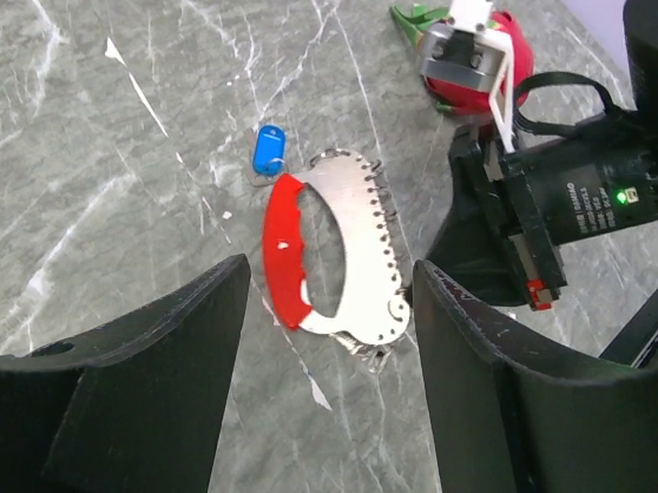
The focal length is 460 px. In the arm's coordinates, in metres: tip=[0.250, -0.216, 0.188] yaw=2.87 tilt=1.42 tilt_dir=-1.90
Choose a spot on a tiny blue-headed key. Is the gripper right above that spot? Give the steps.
Tiny blue-headed key: at (271, 138)
Going straight down, the gripper lands at: (239, 370)
Gap right in the picture ≈ 0.000 m
Gap up in the picture ≈ 0.176 m
Picture right, in the arm's axes = (cos(yaw), sin(yaw)) = (cos(2.87), sin(2.87)) = (-0.963, 0.268)
Picture up, in the arm's axes = (-sin(yaw), cos(yaw)) = (-0.268, -0.963)
Move = gap right * picture right + gap up * picture up = 0.000 * (-0.963, 0.268) + 0.176 * (-0.268, -0.963) = (-0.047, -0.169) m
Target = tip + move = (0.250, -0.216) + (-0.047, -0.169) = (0.203, -0.385) m
Distance to move = sqrt((-0.047)^2 + (-0.169)^2) = 0.175 m
Lined up (within 0.02 m)? 0.175 >= 0.02, so no
